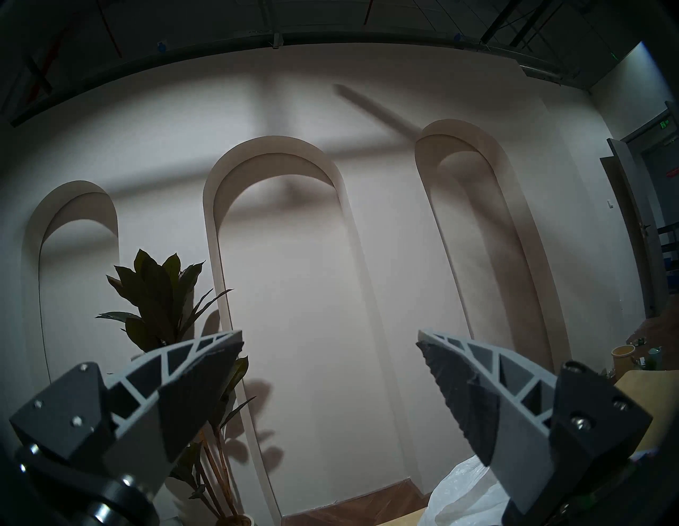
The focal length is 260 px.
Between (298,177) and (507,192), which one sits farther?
(507,192)

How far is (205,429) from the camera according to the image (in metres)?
1.065

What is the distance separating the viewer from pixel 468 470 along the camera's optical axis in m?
0.323

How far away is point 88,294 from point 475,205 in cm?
263.2

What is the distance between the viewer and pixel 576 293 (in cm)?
160.5

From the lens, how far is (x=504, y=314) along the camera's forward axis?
1696 millimetres

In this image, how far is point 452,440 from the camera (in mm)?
1294

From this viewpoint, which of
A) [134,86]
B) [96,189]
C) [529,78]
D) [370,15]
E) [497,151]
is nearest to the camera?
[96,189]

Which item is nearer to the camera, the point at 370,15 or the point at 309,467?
the point at 309,467

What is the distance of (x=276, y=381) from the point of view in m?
1.410

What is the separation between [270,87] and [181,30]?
5.051 ft

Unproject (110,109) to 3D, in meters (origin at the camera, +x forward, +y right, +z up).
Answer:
(1.392, -1.514, 1.031)

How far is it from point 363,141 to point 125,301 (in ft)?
5.580

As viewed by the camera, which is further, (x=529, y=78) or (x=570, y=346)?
(x=529, y=78)

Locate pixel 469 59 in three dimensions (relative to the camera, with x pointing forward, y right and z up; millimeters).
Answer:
(1959, 1193, 1795)

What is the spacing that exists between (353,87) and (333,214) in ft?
2.958

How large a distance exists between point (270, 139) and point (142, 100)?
3.092 ft

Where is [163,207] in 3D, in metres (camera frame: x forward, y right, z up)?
(1.314, -0.930, 0.295)

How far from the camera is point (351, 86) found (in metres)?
1.667

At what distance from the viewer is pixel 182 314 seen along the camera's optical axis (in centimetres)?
118.2

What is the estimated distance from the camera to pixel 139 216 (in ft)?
4.216

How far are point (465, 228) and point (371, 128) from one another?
3.110ft

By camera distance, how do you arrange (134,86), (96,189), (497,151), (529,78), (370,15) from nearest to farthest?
(96,189) < (134,86) < (497,151) < (529,78) < (370,15)
